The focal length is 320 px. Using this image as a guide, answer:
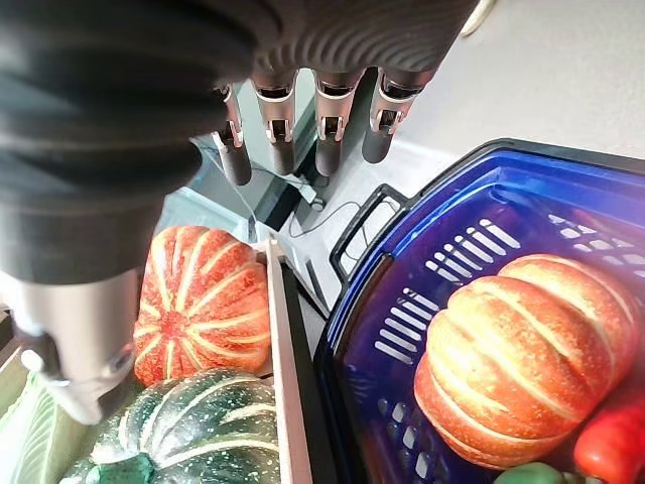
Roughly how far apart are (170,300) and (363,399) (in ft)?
0.740

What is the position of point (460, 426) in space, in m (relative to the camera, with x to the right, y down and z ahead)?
(0.117, 0.130, 0.248)

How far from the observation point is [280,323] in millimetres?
333

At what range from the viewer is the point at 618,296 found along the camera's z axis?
0.232 m

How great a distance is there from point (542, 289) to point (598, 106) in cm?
69.6

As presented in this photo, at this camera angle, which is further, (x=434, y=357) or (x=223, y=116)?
(x=434, y=357)

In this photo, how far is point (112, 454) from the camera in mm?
240

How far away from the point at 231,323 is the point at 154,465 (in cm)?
13.9

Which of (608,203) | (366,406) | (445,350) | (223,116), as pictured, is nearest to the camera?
(223,116)

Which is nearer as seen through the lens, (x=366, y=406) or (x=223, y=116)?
(x=223, y=116)

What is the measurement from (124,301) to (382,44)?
7.8cm

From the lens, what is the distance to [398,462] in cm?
28.5

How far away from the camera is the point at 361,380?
0.359 metres

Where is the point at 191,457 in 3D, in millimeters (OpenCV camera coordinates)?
(-79, 135, 217)

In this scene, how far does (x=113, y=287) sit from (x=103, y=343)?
13 millimetres

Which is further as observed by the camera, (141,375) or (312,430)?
(141,375)

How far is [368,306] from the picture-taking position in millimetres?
378

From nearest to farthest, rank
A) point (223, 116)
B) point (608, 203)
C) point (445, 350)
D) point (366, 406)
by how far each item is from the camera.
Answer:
point (223, 116) → point (608, 203) → point (445, 350) → point (366, 406)

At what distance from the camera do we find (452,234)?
36.0cm

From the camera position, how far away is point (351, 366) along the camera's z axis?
14.40 inches

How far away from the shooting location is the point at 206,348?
1.075 feet

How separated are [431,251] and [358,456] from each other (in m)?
0.227

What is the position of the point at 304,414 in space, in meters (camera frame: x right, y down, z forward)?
(-0.003, 0.119, 0.244)
